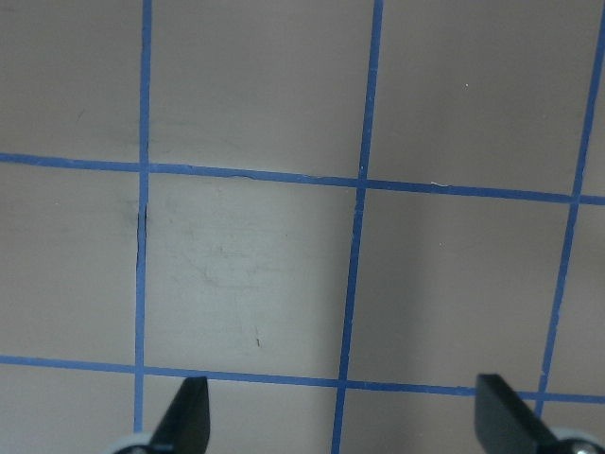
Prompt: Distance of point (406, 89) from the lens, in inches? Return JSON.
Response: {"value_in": 18.4}

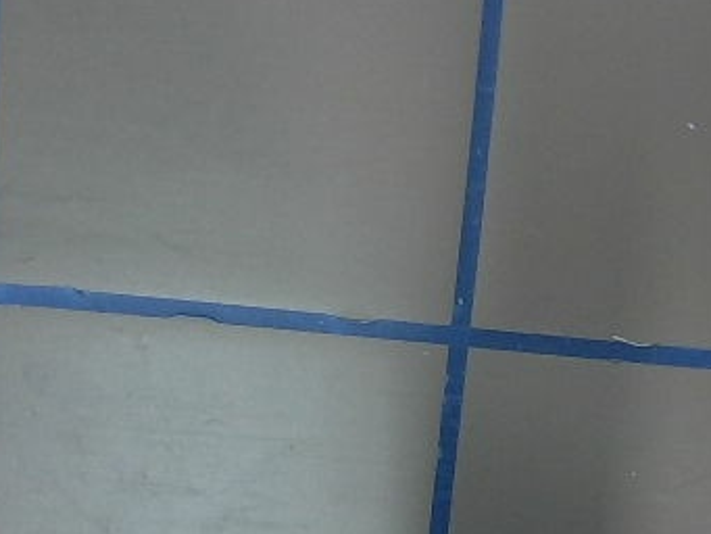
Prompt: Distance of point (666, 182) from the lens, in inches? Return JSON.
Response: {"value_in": 18.6}

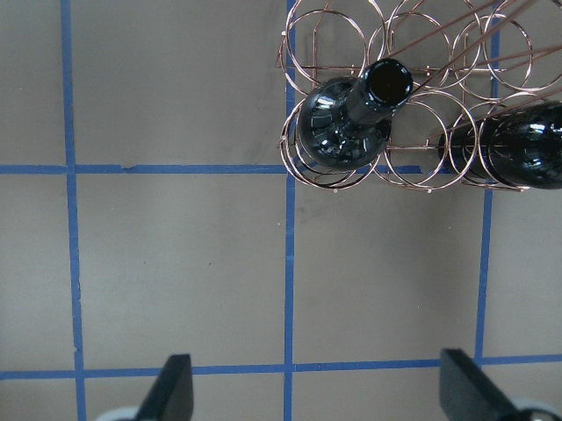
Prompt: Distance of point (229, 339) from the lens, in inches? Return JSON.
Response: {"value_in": 18.8}

